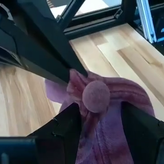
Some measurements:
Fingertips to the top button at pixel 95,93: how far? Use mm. 24 millimeters.
